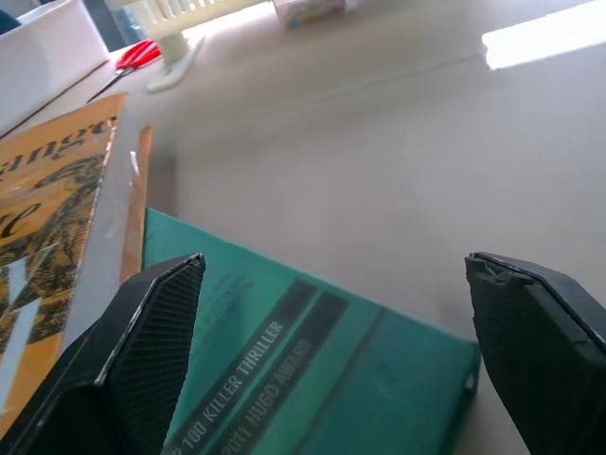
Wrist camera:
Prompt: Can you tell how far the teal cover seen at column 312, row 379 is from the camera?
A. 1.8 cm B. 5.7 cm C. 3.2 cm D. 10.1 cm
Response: D

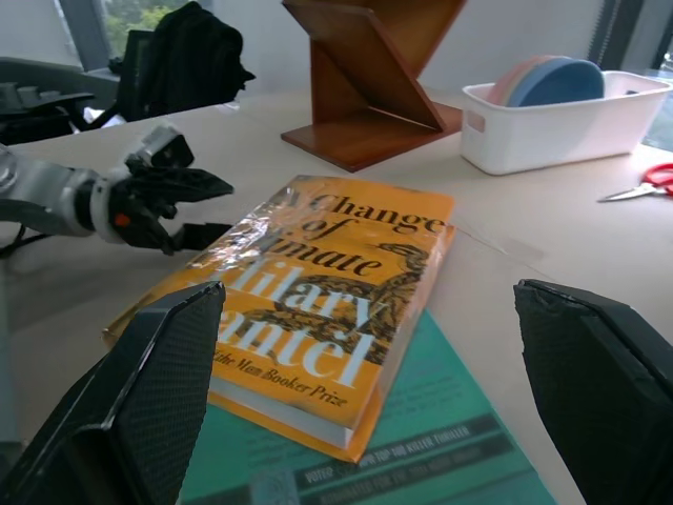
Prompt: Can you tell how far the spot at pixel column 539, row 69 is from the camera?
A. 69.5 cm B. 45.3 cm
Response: B

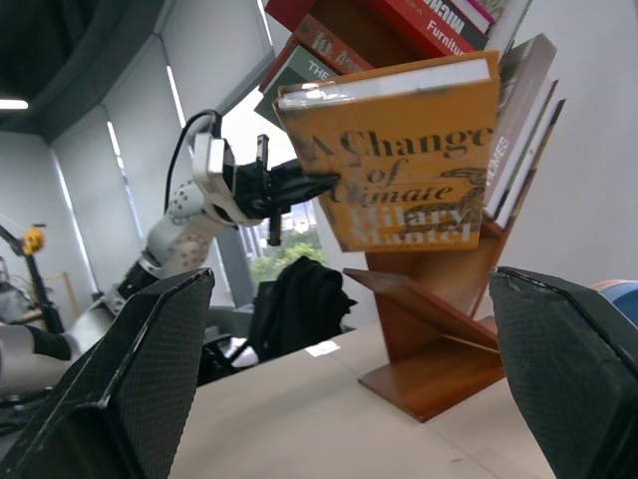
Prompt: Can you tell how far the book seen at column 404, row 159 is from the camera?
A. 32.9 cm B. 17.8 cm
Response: A

